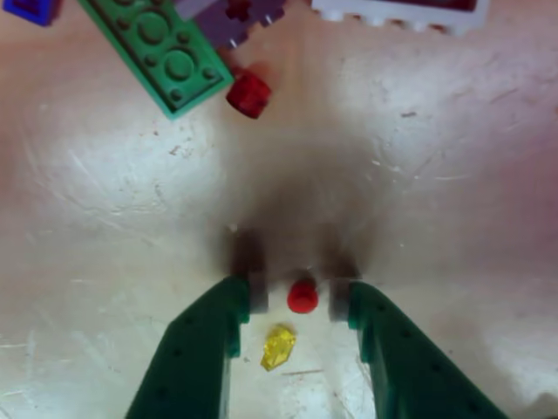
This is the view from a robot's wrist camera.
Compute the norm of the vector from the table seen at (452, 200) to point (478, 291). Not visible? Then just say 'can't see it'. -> 0.9 inches
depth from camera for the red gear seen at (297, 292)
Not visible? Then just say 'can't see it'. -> can't see it
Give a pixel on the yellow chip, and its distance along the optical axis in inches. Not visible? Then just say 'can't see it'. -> (277, 346), 2.7 inches
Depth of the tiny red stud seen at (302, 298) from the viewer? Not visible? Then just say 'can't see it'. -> 2.3 inches
